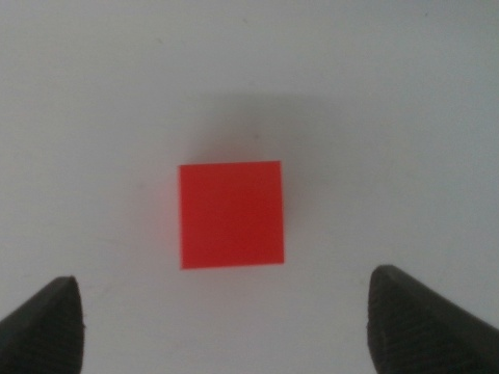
The distance separating the red cube at (232, 214) from the fingertips is 11 cm.
